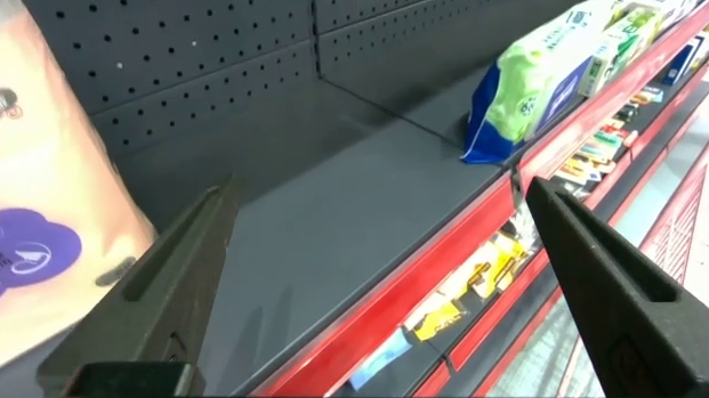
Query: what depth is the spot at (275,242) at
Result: 31.5 centimeters
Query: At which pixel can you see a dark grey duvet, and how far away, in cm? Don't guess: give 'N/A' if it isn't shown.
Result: N/A
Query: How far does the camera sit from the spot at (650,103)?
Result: 124.9 centimeters
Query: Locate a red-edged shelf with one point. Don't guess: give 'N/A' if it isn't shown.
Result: (336,221)
